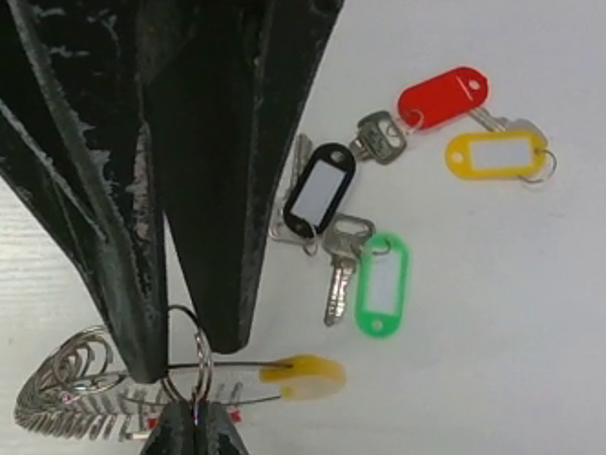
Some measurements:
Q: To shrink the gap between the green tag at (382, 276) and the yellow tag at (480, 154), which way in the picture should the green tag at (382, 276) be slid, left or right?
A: right
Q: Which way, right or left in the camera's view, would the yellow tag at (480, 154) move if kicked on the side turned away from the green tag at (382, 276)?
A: left
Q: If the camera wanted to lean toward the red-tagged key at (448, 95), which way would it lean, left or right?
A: right
